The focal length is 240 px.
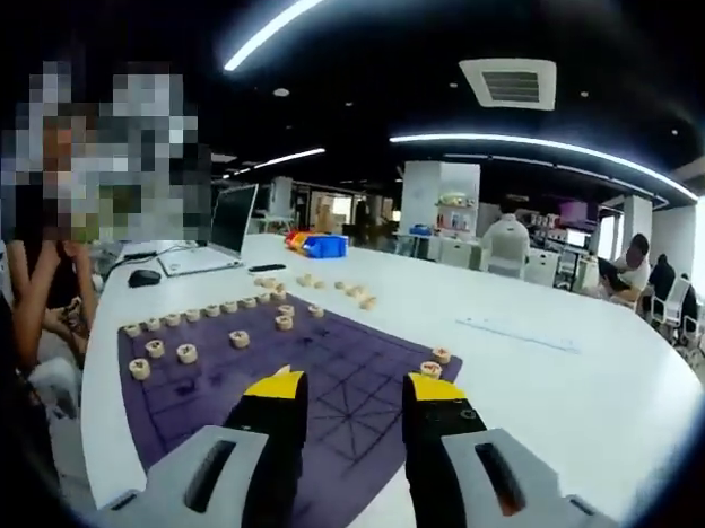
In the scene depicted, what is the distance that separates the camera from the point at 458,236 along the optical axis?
3495 mm

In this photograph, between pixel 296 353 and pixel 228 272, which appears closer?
pixel 296 353

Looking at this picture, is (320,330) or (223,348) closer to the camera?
(223,348)

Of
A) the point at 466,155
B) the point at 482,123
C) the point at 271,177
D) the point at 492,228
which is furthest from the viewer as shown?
the point at 271,177

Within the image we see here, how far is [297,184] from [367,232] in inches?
82.07

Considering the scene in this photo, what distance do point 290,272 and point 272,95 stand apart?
10.586 feet

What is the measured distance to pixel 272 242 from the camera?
1.33 meters

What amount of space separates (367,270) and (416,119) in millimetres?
3397

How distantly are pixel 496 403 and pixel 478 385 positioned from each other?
3.9 centimetres

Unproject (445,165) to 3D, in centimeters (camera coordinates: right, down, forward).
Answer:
(169.5, -180.5, 384.0)

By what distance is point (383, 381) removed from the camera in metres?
0.24

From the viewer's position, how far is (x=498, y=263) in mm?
2276

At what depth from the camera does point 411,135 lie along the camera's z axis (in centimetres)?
379.7

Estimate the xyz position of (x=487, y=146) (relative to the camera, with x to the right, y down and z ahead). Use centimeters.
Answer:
(268.1, -235.6, 376.0)

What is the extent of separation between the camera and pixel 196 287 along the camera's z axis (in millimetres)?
475

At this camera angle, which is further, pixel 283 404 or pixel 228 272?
pixel 228 272

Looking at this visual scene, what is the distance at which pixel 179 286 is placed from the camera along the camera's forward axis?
0.46 metres

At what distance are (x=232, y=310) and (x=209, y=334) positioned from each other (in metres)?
0.09

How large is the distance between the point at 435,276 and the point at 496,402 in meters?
0.61

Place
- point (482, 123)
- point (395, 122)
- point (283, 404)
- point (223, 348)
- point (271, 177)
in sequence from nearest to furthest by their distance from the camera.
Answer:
point (283, 404) → point (223, 348) → point (482, 123) → point (395, 122) → point (271, 177)

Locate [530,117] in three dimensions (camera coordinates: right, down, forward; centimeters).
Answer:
(239.4, -198.1, 206.4)

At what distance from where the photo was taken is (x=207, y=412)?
15.9cm

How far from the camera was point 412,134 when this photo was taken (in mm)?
3773
